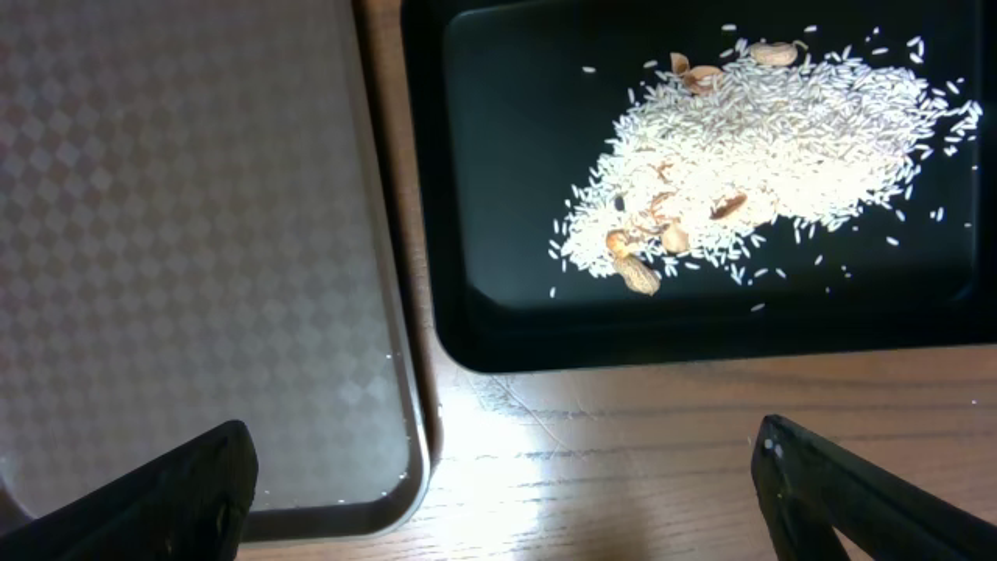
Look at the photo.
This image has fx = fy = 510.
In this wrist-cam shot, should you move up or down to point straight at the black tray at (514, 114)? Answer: up
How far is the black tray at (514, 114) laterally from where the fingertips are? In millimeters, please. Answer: right: 9 mm
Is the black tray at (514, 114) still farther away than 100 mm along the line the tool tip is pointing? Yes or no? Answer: yes
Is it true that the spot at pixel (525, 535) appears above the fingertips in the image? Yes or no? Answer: no
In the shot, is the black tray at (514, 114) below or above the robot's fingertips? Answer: above
